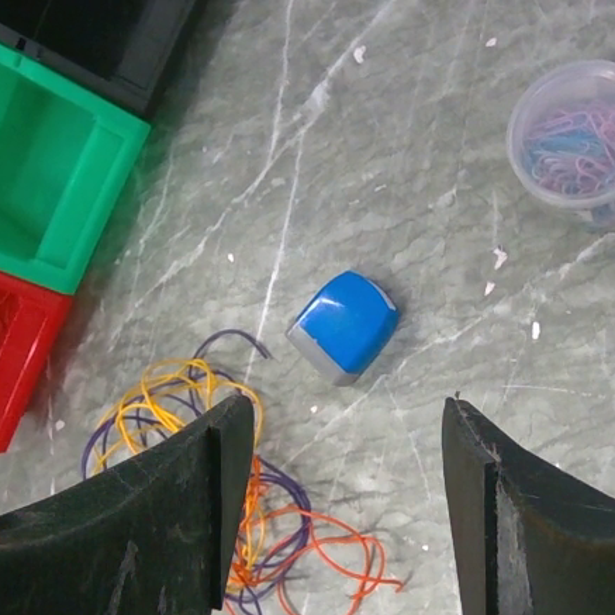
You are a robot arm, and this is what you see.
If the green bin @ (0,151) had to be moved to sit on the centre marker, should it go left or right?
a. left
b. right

b

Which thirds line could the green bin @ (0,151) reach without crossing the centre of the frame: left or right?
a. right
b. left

b

